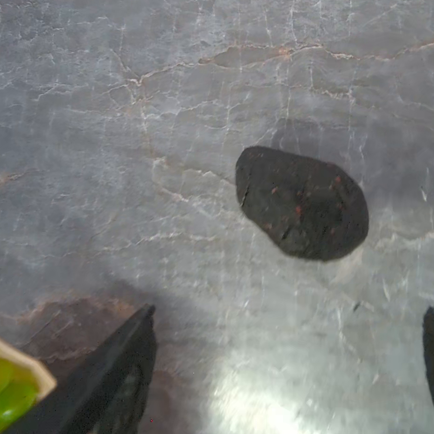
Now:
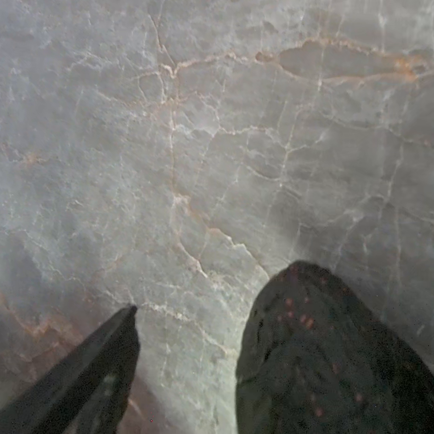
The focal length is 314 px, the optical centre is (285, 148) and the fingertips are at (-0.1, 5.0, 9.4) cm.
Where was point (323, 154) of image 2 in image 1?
[249, 105]
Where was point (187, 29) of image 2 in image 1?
[145, 53]
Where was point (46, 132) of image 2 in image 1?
[18, 153]
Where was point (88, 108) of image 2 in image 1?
[63, 123]
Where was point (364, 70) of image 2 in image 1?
[264, 57]
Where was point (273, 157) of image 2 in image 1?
[220, 115]
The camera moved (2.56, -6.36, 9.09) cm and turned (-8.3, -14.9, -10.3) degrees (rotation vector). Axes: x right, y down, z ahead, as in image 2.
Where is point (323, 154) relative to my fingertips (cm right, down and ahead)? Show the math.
In image 1: (249, 105)
Lens distortion: small
Corrected for the turn = (249, 105) rotated by (8.3, 14.9, 10.3) degrees = (344, 58)
Shift in y = 58 − 154 = -96 px
Pixels from centre = 58 − 148 = -90 px
Depth = (focal length × move down − pixels from centre × move ahead) / shift = (314 × (-6.36) − (-90) × 9.09) / (-96) = (-1997.04 − (-818.1)) / (-96) = -1178.94 / (-96) = 12.3 cm
Right of the camera = (x − centre x) × depth / focal length = (323 − 285) × 12.3 / 314 = 1.5 cm
Down from the camera = (y − centre y) × depth / focal length = (154 − 148) × 12.3 / 314 = 0.2 cm
Offset = (right, down, depth) − fingertips = (1.5, 0.2, 12.3) − (-0.1, 5.0, 9.4) = (1.6, -4.8, 2.9) cm
Between the fingers? no
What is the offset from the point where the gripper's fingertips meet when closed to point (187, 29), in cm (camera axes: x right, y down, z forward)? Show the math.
In image 1: (145, 53)
Lens distortion: small
Corrected for the turn = (145, 53) rotated by (8.3, 14.9, 10.3) degrees = (251, -7)
Shift in x = 251 − 187 = 64 px
Pixels from centre = 251 − 285 = -34 px
Depth = (focal length × move right − pixels from centre × move ahead) / shift = (314 × 2.56 − (-34) × 9.09) / 64 = (803.84 − (-309.06)) / 64 = 1112.9 / 64 = 17.4 cm
Right of the camera ≈ -5.4 cm
Down from the camera ≈ -6.2 cm
Offset = (right, down, depth) − fingertips = (-5.4, -6.2, 17.4) − (-0.1, 5.0, 9.4) = (-5.3, -11.2, 8.0) cm
Between the fingers? no
